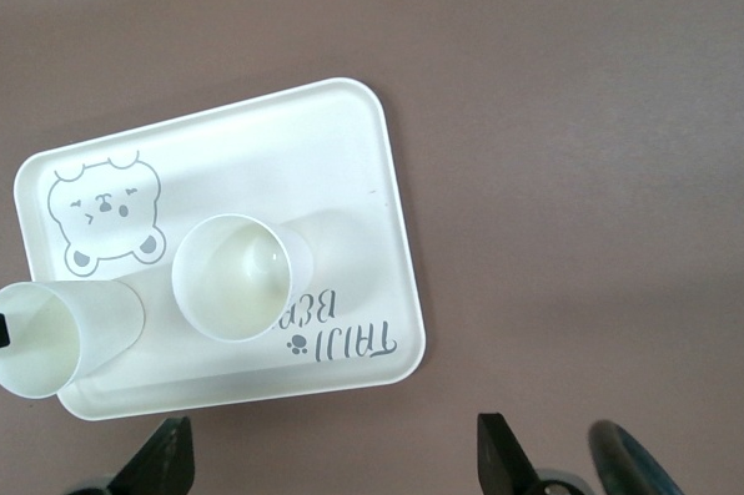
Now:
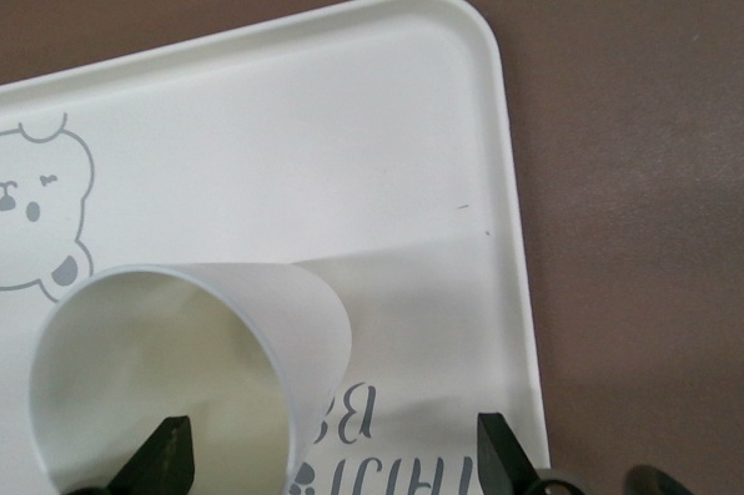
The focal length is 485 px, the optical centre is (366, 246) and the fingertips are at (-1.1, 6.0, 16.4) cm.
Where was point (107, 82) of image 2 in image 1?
[164, 133]
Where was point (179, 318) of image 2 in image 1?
[225, 265]
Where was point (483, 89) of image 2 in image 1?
[377, 130]
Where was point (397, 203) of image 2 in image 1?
[337, 191]
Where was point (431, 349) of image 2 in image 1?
[361, 267]
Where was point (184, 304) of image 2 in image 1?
[227, 258]
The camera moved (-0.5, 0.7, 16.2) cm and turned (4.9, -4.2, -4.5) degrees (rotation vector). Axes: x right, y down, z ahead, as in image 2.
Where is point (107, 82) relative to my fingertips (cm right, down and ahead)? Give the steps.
In image 1: (164, 133)
Lens distortion: small
With the camera's turn undone = (164, 133) rotated by (-4.9, 4.2, 4.5) degrees = (215, 165)
Shift in x = 215 − 107 = 108 px
Pixels from centre = 215 − 366 = -151 px
Depth = (focal length × move right − pixels from centre × move ahead) ÷ shift = (485 × (-0.5) − (-151) × 16.2) ÷ 108 = (-242.5 − (-2446.2)) ÷ 108 = 2203.7 ÷ 108 = 20.4 cm
Right of the camera ≈ -11.0 cm
Down from the camera ≈ -7.0 cm
From the fingertips = (right, down, depth) − fingertips = (-11.0, -7.0, 20.4) − (-1.1, 6.0, 16.4) = (-9.9, -13.0, 4.0) cm
If I closed now, would that point be between the fingertips? no
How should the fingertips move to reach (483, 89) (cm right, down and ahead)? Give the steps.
In image 1: (377, 130)
Lens distortion: small
With the camera's turn undone = (377, 130) rotated by (-4.9, 4.2, 4.5) degrees = (420, 175)
Shift in y = 175 − 89 = 86 px
Pixels from centre = 175 − 246 = -71 px
Depth = (focal length × move down − pixels from centre × move ahead) ÷ shift = (485 × 0.7 − (-71) × 16.2) ÷ 86 = (339.5 − (-1150.2)) ÷ 86 = 1489.7 ÷ 86 = 17.3 cm
Right of the camera = (x − centre x) × depth ÷ focal length = (483 − 366) × 17.3 ÷ 485 = 4.2 cm
Down from the camera = (y − centre y) × depth ÷ focal length = (89 − 246) × 17.3 ÷ 485 = -5.6 cm
From the fingertips = (right, down, depth) − fingertips = (4.2, -5.6, 17.3) − (-1.1, 6.0, 16.4) = (5.3, -11.6, 0.9) cm
If I closed now, would that point be between the fingertips? no
